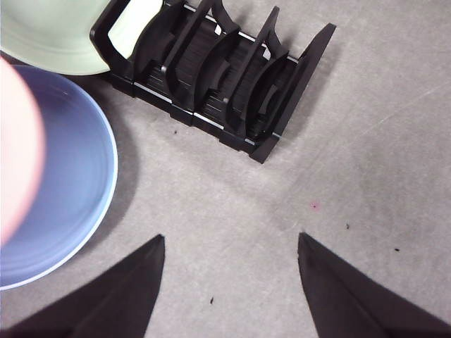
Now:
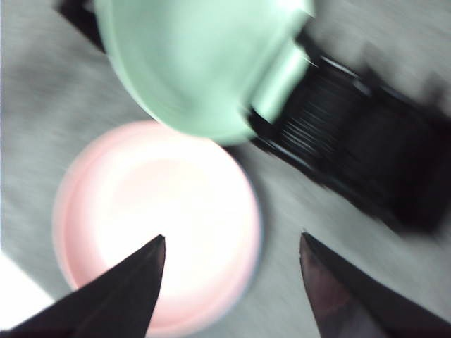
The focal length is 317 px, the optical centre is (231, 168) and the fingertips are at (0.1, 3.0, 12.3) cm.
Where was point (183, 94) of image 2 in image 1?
[28, 24]
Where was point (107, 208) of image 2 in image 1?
out of view
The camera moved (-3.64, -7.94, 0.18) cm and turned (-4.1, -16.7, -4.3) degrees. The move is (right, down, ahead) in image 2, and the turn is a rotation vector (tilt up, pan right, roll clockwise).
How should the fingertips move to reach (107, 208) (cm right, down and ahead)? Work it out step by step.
In image 1: out of view, so can't triangulate
Depth ≈ 34.7 cm
Right of the camera = (x - centre x) * depth / focal length = (107 - 231) * 34.7 / 317 = -13.6 cm
Down from the camera = (y - centre y) * depth / focal length = (208 - 168) * 34.7 / 317 = 4.4 cm
From the fingertips = (right, down, depth) - fingertips = (-13.6, 4.4, 34.7) - (0.1, 3.0, 12.3) = (-13.7, 1.4, 22.4) cm
Is that point where the fingertips would close? no
